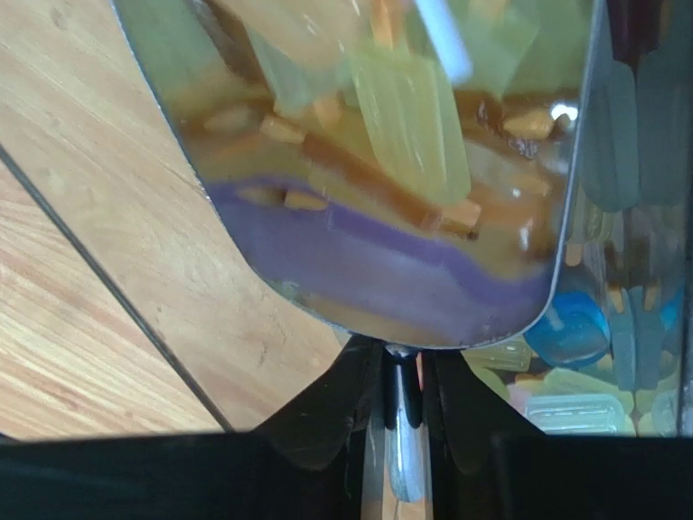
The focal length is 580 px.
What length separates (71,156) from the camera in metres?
0.157

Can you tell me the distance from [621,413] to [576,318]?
35 mm

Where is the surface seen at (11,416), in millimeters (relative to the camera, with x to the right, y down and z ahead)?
(-146, 69, 270)

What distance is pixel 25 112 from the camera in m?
0.150

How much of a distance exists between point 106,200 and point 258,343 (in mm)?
64

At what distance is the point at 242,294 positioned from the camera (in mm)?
180

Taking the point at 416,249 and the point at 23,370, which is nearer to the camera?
the point at 416,249

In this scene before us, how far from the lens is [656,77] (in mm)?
92

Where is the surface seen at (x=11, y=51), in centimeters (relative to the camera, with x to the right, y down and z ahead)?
(-7.5, -4.7, 13.9)

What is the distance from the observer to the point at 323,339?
188mm

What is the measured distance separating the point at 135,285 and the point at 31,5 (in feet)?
0.277

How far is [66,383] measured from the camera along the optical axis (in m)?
0.240

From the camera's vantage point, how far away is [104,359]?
22.1cm

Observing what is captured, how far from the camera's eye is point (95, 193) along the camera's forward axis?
6.47 inches

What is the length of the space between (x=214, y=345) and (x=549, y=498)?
0.180 metres

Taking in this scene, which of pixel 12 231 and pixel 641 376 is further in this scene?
pixel 12 231

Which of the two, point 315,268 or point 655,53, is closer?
point 655,53

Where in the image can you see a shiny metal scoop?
(380, 150)
